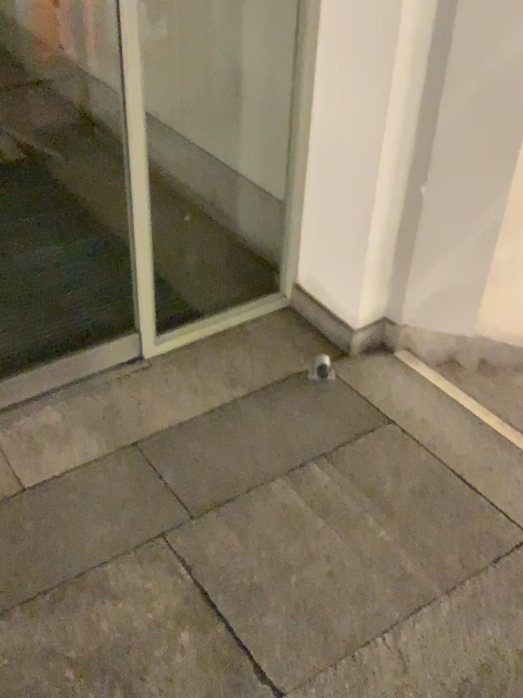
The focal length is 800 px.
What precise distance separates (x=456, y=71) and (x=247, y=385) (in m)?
1.20

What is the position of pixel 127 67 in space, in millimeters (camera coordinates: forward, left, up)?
(2258, 387, 811)

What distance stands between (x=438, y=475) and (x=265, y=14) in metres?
1.76

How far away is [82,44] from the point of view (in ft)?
14.4

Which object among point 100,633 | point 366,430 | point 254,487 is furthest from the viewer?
point 366,430

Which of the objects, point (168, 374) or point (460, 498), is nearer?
point (460, 498)

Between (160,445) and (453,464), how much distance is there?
90cm

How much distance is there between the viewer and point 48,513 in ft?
7.34

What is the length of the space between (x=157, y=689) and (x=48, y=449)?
854 mm

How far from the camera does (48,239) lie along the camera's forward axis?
11.3ft

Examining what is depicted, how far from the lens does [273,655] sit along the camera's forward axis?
6.34 ft

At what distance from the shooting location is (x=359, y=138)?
8.39ft

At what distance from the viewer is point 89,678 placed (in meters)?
1.87

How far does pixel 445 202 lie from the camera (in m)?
2.75

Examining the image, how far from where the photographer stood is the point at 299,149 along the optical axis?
2708 mm

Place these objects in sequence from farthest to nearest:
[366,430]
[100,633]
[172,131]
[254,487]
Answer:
[172,131] → [366,430] → [254,487] → [100,633]

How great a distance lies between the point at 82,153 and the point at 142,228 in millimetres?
1822

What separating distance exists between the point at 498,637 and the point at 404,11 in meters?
1.70

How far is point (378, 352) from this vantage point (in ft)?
9.50

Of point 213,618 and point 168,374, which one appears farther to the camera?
point 168,374

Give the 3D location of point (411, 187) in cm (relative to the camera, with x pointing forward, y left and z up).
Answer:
(265, -50, 54)

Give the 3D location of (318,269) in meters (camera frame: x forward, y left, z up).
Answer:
(2.88, -0.20, 0.29)

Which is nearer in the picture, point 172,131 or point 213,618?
point 213,618
